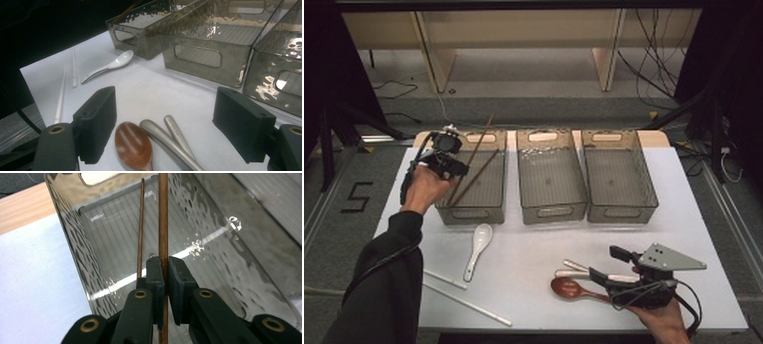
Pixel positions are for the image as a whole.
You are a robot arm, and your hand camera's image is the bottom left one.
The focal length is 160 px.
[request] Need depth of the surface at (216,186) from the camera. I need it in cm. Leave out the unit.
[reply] 19.2
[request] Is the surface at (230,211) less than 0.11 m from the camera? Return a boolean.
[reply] false
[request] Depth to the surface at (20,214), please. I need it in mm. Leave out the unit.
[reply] 275
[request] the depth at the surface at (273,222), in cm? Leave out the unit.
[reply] 15.0
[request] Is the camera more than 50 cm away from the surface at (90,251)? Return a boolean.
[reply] false
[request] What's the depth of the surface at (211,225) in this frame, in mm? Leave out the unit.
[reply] 222
